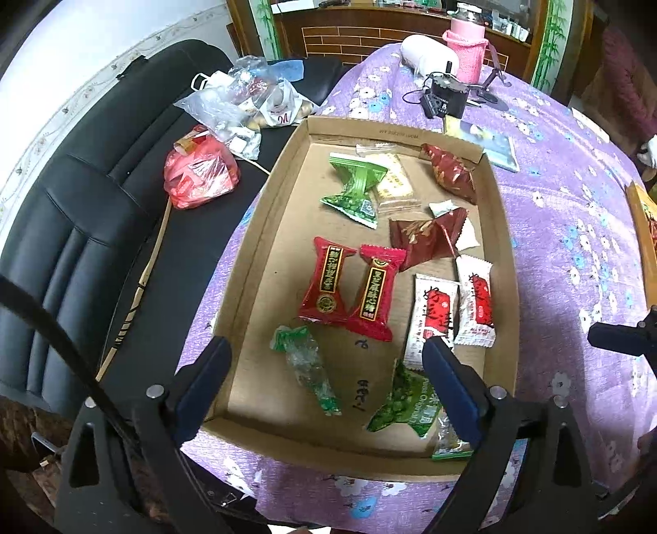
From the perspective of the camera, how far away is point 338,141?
0.850 feet

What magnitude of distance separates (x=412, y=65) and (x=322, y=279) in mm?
466

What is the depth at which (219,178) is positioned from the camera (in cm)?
66.3

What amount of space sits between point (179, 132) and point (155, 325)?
0.709 metres

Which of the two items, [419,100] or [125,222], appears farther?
[125,222]

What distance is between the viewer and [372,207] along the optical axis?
0.209 meters

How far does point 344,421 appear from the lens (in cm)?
15.6

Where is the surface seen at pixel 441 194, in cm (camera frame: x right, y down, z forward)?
(11.8, -7.8, 23.1)

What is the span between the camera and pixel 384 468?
11.9 centimetres

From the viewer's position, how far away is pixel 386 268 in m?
0.180

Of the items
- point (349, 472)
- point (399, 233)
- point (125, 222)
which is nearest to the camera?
point (349, 472)

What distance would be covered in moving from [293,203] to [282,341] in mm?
129

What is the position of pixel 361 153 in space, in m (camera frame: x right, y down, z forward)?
(0.038, -0.126, 0.250)

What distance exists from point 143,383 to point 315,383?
639 mm

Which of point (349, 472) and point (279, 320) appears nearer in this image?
point (349, 472)

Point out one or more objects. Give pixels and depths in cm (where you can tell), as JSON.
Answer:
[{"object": "smooth black leather-look seat", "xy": [82, 230]}, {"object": "shallow brown cardboard tray", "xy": [263, 230], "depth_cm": 20.0}, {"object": "snacks", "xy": [326, 286], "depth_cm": 17.8}]

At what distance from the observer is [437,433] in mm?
145

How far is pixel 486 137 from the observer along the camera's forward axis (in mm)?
268
